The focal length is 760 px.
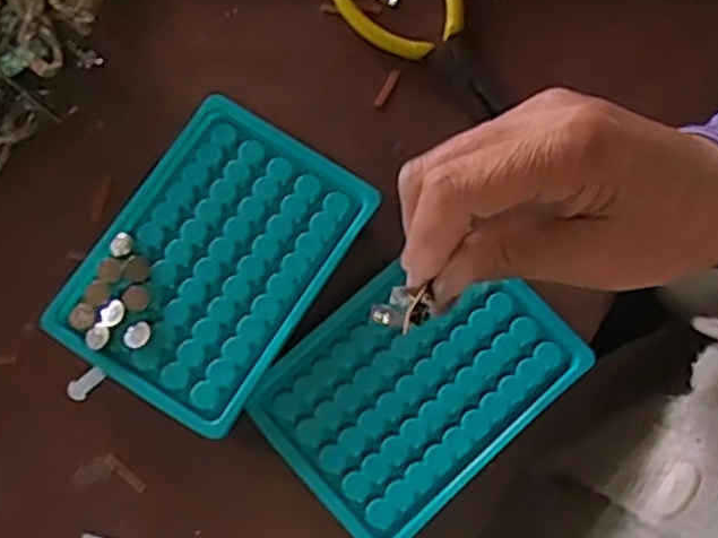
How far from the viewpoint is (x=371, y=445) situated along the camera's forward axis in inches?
13.25

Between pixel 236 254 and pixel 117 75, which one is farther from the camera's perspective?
pixel 117 75

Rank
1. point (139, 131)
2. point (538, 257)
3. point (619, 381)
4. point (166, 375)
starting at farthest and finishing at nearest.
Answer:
point (619, 381) → point (139, 131) → point (166, 375) → point (538, 257)

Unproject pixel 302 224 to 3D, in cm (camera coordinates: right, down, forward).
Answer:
(-2.6, -2.0, 35.0)

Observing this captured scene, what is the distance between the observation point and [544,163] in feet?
0.787

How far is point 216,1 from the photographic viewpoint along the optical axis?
0.406m

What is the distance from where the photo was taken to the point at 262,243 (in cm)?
34.8

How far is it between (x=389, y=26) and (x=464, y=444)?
0.219 meters

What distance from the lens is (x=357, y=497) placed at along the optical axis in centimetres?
32.9

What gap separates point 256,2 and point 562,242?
0.751ft

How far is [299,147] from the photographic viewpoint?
0.356 meters

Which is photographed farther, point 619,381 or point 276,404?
point 619,381

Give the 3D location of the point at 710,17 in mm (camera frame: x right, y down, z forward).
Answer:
(196, -140, 424)

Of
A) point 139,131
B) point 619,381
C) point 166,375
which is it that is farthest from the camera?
point 619,381

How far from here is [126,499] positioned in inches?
13.16

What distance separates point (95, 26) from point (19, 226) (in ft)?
0.360

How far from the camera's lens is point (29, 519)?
0.332 m

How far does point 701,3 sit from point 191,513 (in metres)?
0.374

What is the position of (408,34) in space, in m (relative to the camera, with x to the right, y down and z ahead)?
(0.026, -0.122, 0.400)

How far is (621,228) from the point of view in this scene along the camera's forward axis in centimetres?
25.5

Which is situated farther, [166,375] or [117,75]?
[117,75]

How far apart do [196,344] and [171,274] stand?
3.4 centimetres

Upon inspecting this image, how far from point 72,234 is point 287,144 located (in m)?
0.114
